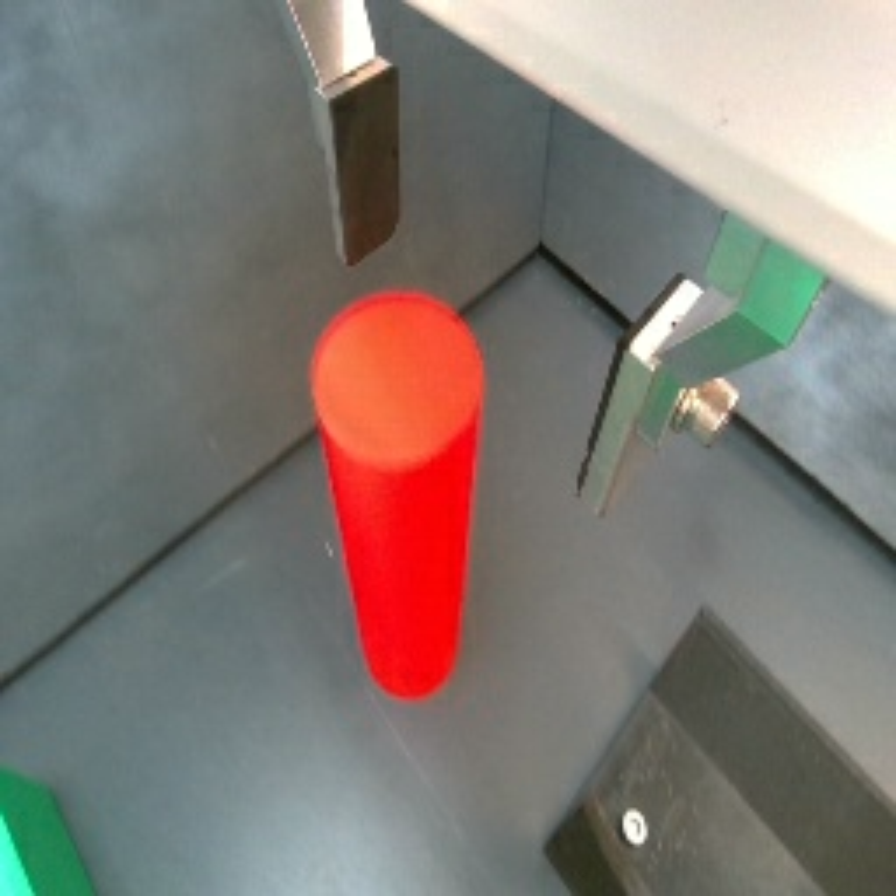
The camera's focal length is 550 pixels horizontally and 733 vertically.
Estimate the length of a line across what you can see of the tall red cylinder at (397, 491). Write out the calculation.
True span ≈ 15.0 cm
Edges: (397, 292), (397, 694)
Span in pixels = 694 - 292 = 402 px
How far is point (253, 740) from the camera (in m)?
0.258
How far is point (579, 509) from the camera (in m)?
0.318
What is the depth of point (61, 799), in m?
0.245
